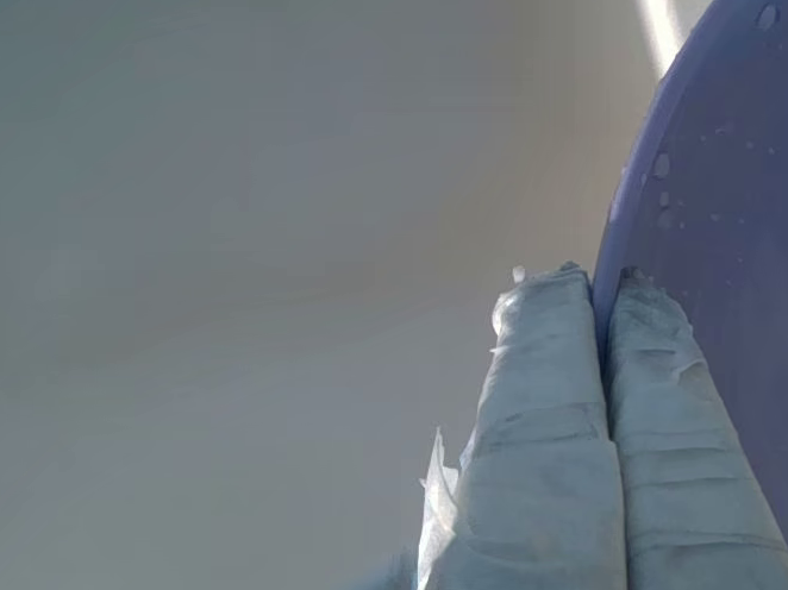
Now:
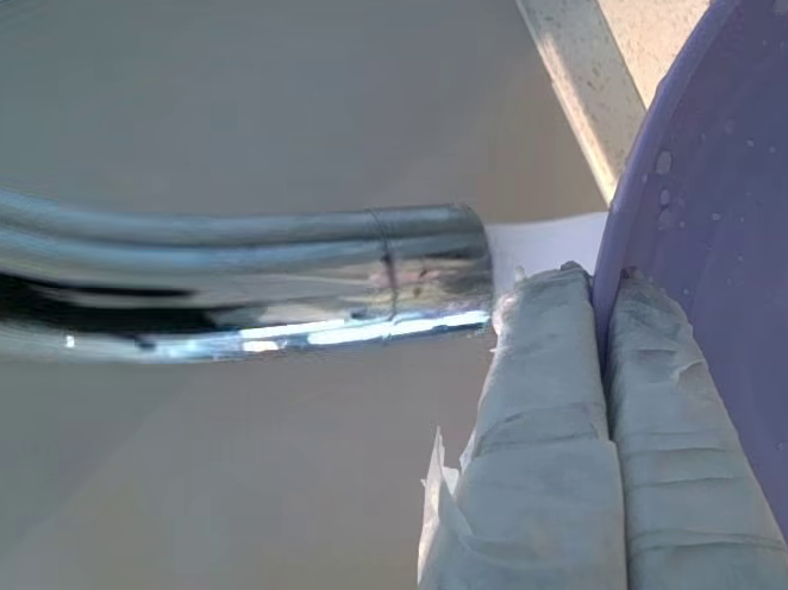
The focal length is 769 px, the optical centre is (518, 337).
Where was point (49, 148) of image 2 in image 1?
out of view
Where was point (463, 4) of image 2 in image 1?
out of view
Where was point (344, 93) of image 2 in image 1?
out of view
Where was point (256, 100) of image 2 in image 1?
out of view
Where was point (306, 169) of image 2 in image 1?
out of view
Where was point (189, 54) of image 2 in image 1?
out of view
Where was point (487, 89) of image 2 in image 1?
out of view
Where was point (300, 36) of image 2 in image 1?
out of view
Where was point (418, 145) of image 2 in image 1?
out of view
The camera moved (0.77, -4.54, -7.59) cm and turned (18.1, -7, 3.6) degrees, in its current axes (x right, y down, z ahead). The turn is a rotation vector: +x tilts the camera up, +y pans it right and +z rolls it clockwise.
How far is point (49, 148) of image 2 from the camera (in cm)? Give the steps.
In image 1: out of view, so can't triangulate
Depth ≈ 40.3 cm
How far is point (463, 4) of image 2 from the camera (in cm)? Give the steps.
In image 1: out of view, so can't triangulate
Depth ≈ 46.8 cm
